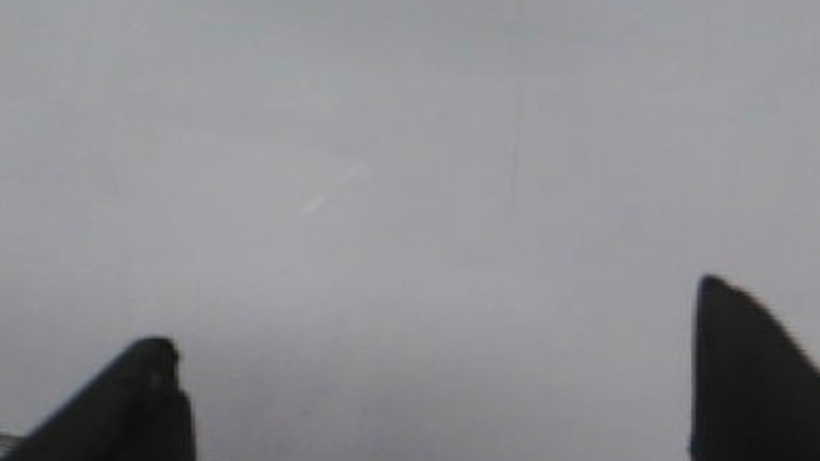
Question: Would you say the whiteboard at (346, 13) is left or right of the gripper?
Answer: Left

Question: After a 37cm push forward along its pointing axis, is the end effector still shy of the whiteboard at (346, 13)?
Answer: No

